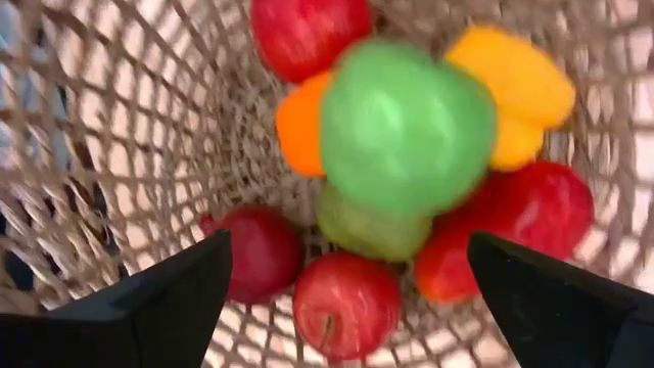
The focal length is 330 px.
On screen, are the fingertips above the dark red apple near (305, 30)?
No.
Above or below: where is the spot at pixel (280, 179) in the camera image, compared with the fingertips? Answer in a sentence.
In the camera image, the spot at pixel (280, 179) is above the fingertips.
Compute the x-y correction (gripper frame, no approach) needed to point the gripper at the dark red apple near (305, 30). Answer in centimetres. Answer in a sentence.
In the gripper's own frame, pointing the fingers straight at the dark red apple near (305, 30) calls for a shift of 2.2 cm left and 7.4 cm up.
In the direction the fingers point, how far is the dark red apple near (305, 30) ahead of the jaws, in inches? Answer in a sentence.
Counting only the direction the gripper points, the dark red apple near (305, 30) is ahead of the jaw tips by 4.8 in.
